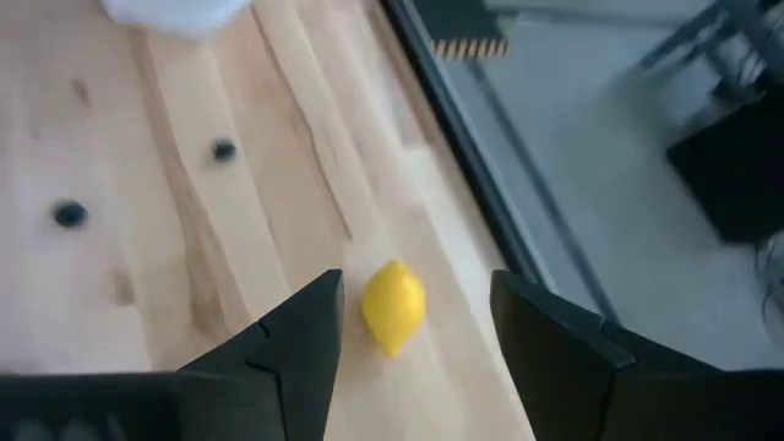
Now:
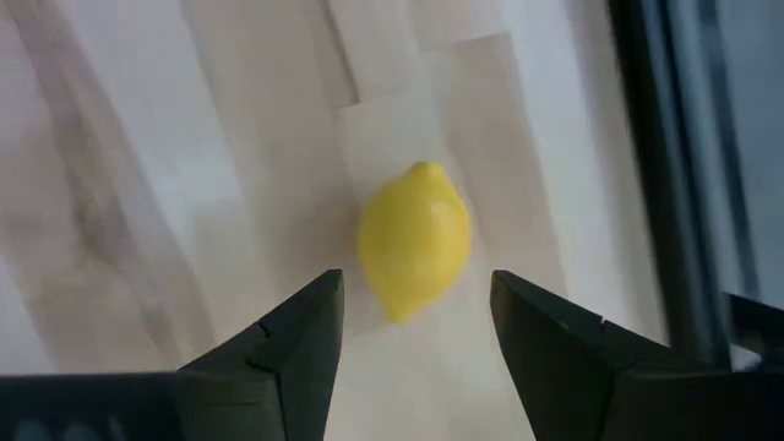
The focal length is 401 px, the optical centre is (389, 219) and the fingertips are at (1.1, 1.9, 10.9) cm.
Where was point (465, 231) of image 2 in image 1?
[421, 296]
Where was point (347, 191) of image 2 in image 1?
[351, 286]
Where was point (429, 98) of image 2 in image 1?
[388, 235]
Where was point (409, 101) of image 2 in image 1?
[378, 236]
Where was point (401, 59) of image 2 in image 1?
[370, 216]
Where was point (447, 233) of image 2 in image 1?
[415, 293]
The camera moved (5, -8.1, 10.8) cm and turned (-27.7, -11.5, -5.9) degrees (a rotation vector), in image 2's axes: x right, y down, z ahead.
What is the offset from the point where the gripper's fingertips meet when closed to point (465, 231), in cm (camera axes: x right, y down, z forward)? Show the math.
In image 1: (421, 296)
Lens distortion: small
With the camera's turn undone = (421, 296) rotated by (27.7, 11.5, 5.9) degrees = (510, 104)
Parallax in y = 104 - 231 = -127 px
Pixels from centre = 104 - 219 = -115 px
Depth = (focal length · move down - pixels from centre · move ahead) / parallax = (401 · (-8.1) - (-115) · 10.8) / (-127) = (-3248.1 - (-1242)) / (-127) = -2006.1 / (-127) = 15.8 cm
Right of the camera = (x - centre x) · depth / focal length = (465 - 389) · 15.8 / 401 = 3.0 cm
Down from the camera = (y - centre y) · depth / focal length = (231 - 219) · 15.8 / 401 = 0.5 cm
From the fingertips = (right, down, depth) - fingertips = (3.0, 0.5, 15.8) - (1.1, 1.9, 10.9) = (1.9, -1.4, 4.9) cm
Between the fingers? no
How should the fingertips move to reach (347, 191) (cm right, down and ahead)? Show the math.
In image 1: (351, 286)
Lens distortion: small
With the camera's turn undone = (351, 286) rotated by (27.7, 11.5, 5.9) degrees = (437, 87)
Parallax in y = 87 - 191 = -104 px
Pixels from centre = 87 - 219 = -132 px
Depth = (focal length · move down - pixels from centre · move ahead) / parallax = (401 · (-8.1) - (-132) · 10.8) / (-104) = (-3248.1 - (-1425.6)) / (-104) = -1822.5 / (-104) = 17.5 cm
Right of the camera = (x - centre x) · depth / focal length = (347 - 389) · 17.5 / 401 = -1.8 cm
Down from the camera = (y - centre y) · depth / focal length = (191 - 219) · 17.5 / 401 = -1.2 cm
From the fingertips = (right, down, depth) - fingertips = (-1.8, -1.2, 17.5) - (1.1, 1.9, 10.9) = (-2.9, -3.1, 6.6) cm
Between the fingers? no
